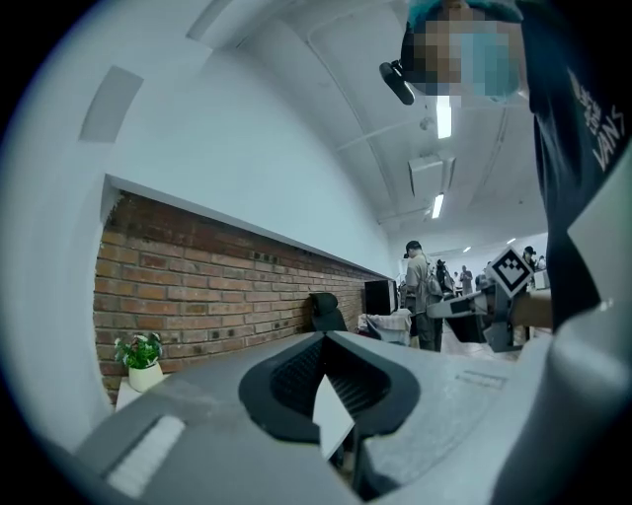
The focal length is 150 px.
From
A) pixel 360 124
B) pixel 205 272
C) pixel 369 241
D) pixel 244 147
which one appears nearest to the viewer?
pixel 205 272

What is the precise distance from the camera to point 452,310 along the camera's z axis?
0.565 feet

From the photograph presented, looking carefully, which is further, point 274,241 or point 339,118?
point 339,118

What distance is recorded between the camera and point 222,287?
2.060 ft

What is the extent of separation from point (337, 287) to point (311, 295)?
551 millimetres

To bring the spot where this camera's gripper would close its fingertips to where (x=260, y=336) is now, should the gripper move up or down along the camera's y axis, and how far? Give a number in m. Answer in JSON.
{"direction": "down", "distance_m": 0.394}

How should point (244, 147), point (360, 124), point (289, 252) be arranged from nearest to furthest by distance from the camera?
point (244, 147), point (289, 252), point (360, 124)

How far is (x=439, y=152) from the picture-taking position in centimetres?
171.1

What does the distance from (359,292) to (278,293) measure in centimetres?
144.1

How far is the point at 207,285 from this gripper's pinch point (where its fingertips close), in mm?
690

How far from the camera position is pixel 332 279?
4.823 ft

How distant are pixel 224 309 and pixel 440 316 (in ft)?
2.571

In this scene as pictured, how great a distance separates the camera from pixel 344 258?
4.742 feet

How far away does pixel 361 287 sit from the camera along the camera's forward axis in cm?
214.8

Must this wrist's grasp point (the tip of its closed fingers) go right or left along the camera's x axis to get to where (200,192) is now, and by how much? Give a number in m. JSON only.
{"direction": "left", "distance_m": 0.466}

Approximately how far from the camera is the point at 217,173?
0.523m

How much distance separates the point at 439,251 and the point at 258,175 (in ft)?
15.767

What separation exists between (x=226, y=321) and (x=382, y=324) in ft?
5.608

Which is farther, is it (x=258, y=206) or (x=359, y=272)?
(x=359, y=272)

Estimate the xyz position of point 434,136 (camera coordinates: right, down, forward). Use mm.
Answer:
(1764, -1824, 1554)

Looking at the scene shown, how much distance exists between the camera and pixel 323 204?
1269 millimetres

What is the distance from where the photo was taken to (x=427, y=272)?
1485 millimetres

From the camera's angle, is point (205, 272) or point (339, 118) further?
point (339, 118)

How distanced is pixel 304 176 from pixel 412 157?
2.201 meters

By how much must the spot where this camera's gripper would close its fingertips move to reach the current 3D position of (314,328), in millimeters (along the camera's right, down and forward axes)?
(-36, 382, 721)

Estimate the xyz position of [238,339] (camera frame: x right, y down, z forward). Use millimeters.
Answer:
(-399, 417, 627)

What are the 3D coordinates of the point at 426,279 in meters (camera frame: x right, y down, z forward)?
(1.216, 0.271, 1.474)
